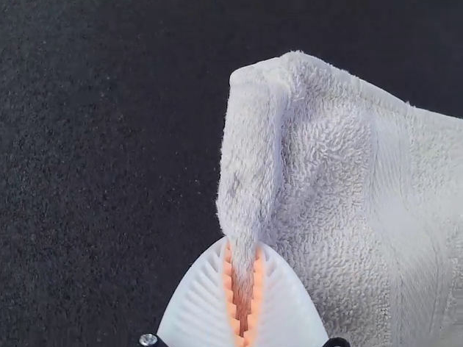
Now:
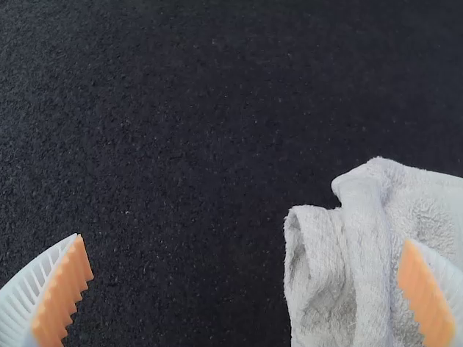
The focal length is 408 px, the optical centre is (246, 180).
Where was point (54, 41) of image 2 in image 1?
out of view
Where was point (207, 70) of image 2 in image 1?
out of view
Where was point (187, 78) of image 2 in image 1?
out of view
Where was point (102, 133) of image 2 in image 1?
out of view
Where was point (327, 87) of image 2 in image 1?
out of view
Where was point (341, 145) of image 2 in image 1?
out of view
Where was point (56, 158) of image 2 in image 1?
out of view
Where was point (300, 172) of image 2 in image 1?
out of view
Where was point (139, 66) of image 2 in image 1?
out of view
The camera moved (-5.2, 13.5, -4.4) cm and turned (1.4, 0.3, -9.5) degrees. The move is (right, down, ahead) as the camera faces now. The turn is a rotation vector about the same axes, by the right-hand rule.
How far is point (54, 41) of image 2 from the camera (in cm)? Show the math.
Match in image 1: out of view, so can't triangulate
Depth ~ 18.8 cm
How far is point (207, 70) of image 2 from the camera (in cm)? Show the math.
Match in image 1: out of view, so can't triangulate
Depth ~ 19.5 cm
